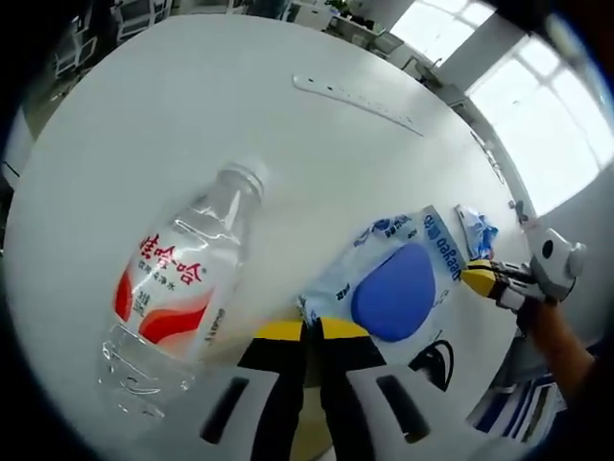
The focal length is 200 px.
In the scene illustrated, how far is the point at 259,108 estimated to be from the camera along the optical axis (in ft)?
0.63

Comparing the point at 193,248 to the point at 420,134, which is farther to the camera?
the point at 420,134

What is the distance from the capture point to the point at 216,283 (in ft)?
0.24

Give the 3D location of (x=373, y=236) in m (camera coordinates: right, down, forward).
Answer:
(0.054, 0.007, 0.173)

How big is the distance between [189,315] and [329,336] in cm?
6.4

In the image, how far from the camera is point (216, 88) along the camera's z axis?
180mm

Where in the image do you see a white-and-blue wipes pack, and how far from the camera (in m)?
[389,288], 0.153 m

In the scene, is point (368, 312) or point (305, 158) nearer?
point (368, 312)

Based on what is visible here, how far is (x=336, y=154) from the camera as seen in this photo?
0.21 metres

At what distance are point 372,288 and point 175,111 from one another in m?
0.25

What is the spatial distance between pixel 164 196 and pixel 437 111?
0.86 metres

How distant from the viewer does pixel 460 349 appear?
0.18 metres

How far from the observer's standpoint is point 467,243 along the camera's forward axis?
0.860ft

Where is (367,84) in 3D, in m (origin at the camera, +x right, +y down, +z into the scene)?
(0.121, -0.314, 0.350)

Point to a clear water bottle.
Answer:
(177, 279)

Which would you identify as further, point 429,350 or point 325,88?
point 325,88

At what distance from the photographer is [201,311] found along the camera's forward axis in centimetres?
6.7

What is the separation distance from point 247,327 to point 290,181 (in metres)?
0.12

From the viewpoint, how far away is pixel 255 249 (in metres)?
0.14
